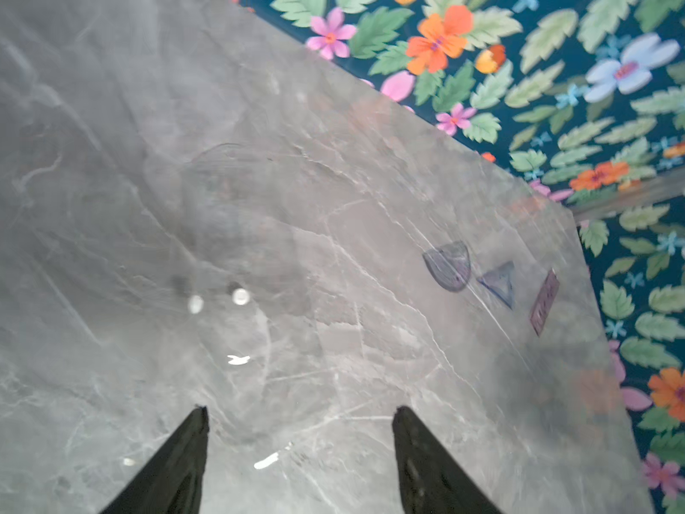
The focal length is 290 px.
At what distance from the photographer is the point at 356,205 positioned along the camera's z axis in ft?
1.070

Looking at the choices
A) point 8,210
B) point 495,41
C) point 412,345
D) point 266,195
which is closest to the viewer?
point 8,210

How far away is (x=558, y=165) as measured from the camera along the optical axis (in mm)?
622

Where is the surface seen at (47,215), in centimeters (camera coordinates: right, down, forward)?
(-18.6, -2.5, 15.9)

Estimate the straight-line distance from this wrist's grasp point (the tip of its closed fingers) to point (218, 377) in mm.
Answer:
131

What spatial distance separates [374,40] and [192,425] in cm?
43.6

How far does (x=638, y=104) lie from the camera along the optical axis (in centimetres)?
50.1

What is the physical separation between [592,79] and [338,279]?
0.471 meters

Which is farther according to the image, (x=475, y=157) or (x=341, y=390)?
(x=475, y=157)

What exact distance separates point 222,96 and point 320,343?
233 millimetres

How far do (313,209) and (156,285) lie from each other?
156 millimetres

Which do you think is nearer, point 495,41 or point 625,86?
point 495,41

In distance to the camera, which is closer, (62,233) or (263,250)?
(62,233)

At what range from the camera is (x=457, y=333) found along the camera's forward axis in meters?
0.371

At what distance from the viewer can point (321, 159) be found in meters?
0.312

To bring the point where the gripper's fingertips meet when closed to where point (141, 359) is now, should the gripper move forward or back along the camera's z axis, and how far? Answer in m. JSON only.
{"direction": "forward", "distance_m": 0.076}

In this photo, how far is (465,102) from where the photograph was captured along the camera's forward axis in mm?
474

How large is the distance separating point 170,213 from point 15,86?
121 mm

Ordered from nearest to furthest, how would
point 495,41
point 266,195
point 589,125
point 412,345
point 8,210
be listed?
point 8,210, point 266,195, point 412,345, point 495,41, point 589,125

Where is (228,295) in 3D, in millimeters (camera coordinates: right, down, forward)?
(-90, 28, 215)

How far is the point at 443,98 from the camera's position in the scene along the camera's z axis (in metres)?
0.464

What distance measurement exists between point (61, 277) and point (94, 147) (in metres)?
0.090

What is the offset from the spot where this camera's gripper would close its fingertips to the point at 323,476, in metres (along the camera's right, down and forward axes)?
(-0.004, 0.110, 0.130)

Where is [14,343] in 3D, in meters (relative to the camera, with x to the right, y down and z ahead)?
(-0.182, 0.045, 0.137)

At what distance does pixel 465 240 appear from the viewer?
1.436 ft

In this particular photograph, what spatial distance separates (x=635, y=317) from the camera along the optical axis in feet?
2.214

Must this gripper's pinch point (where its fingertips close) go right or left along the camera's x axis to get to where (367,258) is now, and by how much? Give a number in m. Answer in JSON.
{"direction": "right", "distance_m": 0.037}
